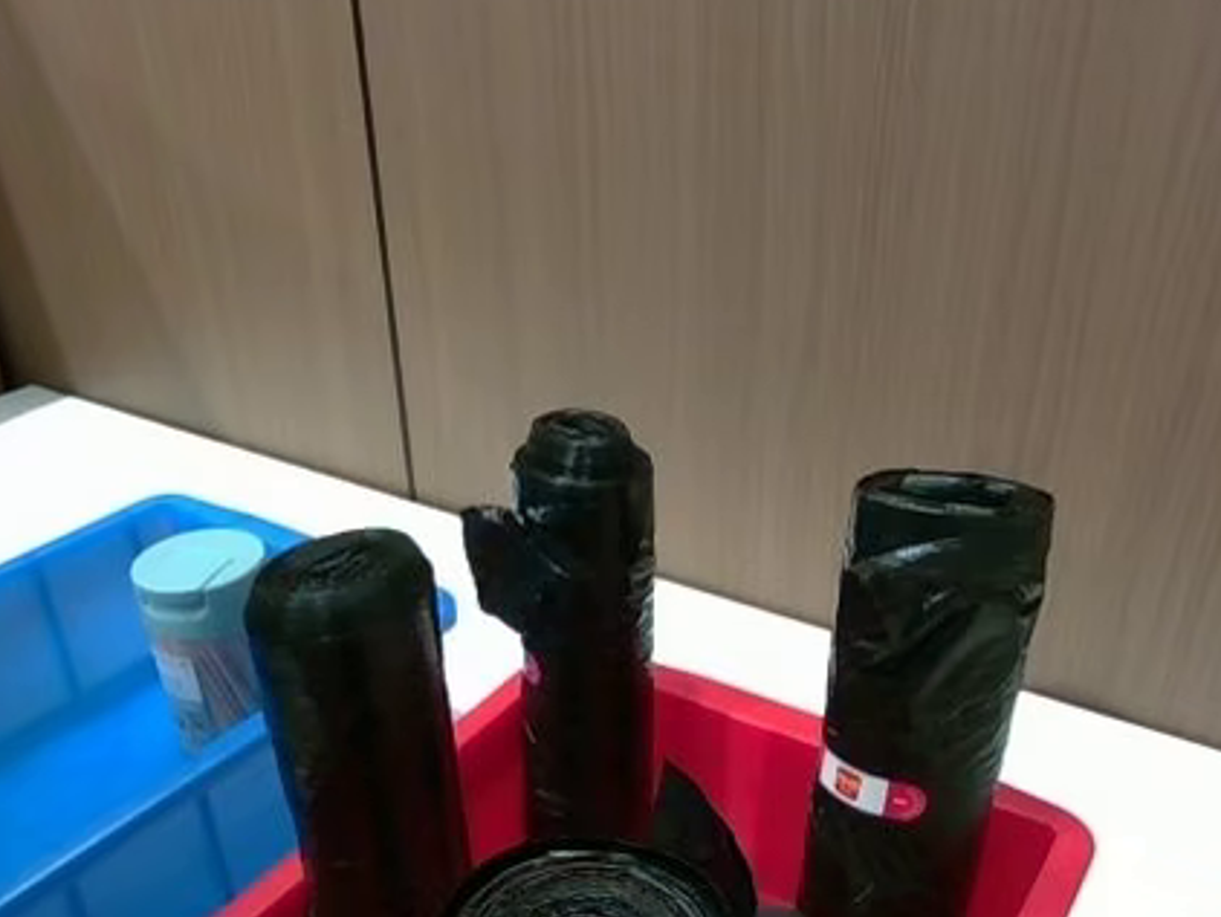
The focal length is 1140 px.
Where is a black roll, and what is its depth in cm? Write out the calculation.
Pixel: (944, 548)
Endpoints: (825, 734), (1000, 759)
Apparent size = √((1000 − 825)² + (759 − 734)²) = 177 px
Physical size ≈ 4.2 cm
Distance = focal length × physical size / apparent size = 1140 × 4.2 / 177 = 27.1 cm
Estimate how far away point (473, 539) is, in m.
0.320
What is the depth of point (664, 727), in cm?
37.0
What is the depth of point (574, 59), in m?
0.471
